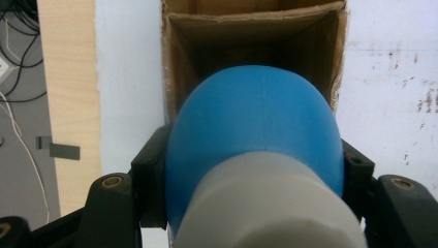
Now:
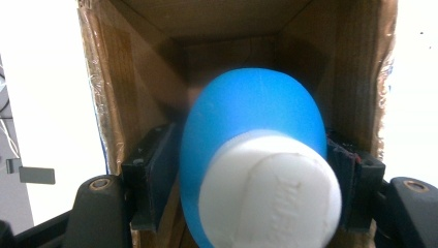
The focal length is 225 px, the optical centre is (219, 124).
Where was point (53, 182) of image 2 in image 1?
[78, 158]
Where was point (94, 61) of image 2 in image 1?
[167, 68]
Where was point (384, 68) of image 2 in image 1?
[335, 84]
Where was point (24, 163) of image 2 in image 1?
[54, 141]
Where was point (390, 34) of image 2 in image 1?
[339, 65]
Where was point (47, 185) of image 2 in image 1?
[72, 160]
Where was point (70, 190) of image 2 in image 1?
[92, 166]
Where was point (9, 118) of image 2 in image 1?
[45, 101]
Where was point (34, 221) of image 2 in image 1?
[58, 191]
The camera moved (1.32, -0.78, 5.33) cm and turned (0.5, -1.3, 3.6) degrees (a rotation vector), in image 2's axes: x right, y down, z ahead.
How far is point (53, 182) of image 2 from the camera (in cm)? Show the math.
Match in image 1: (78, 158)
Lens distortion: small
Corrected for the turn = (78, 158) rotated by (-0.5, 1.3, -3.6) degrees = (87, 168)
Disparity in x = 87 − 53 = 34 px
Pixels from centre = 87 − 219 = -132 px
Depth = (focal length × move right − pixels from centre × move ahead) ÷ disparity = (225 × 1.32 − (-132) × 5.33) ÷ 34 = (297 − (-703.56)) ÷ 34 = 1000.56 ÷ 34 = 29.4 cm
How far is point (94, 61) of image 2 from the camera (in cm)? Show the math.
Match in image 1: (167, 68)
Lens distortion: small
Corrected for the turn = (167, 68) rotated by (-0.5, 1.3, -3.6) degrees = (169, 74)
Disparity in x = 169 − 94 = 75 px
Pixels from centre = 169 − 219 = -50 px
Depth = (focal length × move right − pixels from centre × move ahead) ÷ disparity = (225 × 1.32 − (-50) × 5.33) ÷ 75 = (297 − (-266.5)) ÷ 75 = 563.5 ÷ 75 = 7.5 cm
